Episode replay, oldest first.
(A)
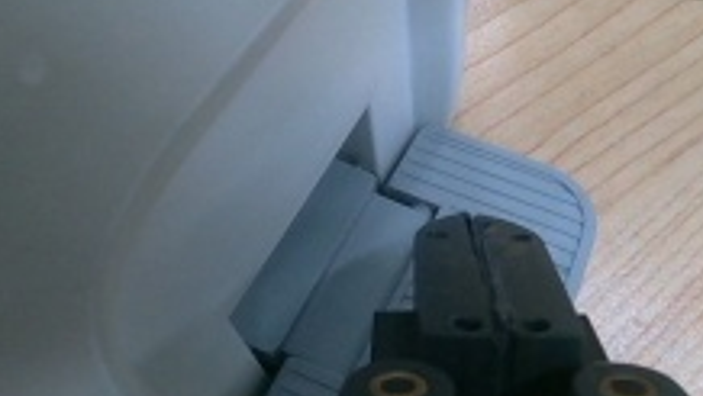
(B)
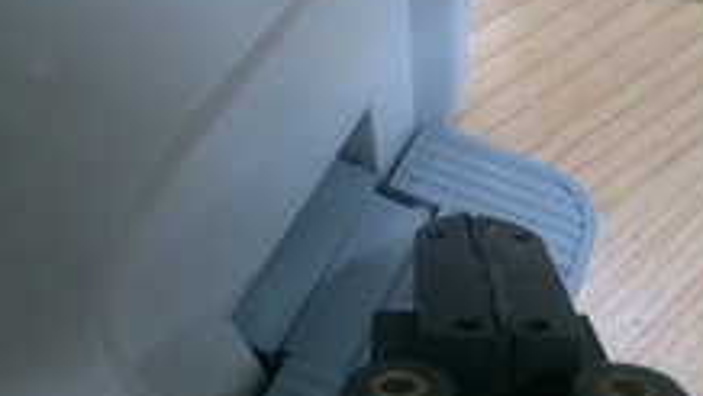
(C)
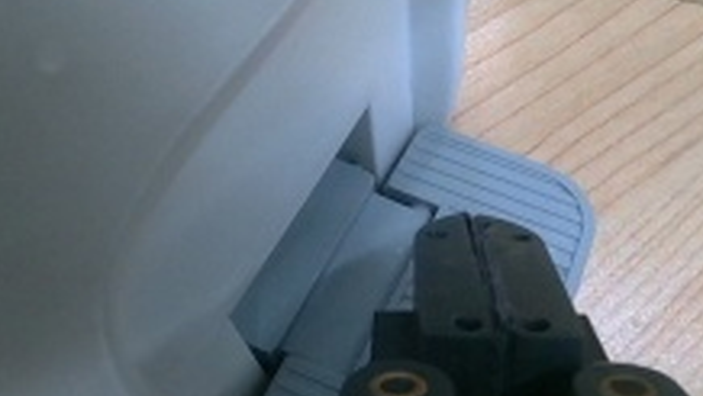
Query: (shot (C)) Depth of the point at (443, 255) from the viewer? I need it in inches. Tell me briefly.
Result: Close to 3.6 inches.
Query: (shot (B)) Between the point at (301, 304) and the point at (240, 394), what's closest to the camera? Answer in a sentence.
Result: The point at (240, 394) is closer to the camera.
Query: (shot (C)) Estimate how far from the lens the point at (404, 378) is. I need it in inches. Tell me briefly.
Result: Somewhere near 2.8 inches.
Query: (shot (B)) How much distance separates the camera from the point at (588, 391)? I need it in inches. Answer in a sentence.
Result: I'd say 2.7 inches.
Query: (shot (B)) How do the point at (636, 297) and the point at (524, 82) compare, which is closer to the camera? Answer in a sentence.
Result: The point at (636, 297) is the nearer one.
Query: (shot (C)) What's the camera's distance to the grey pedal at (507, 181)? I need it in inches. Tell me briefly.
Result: About 4.9 inches.
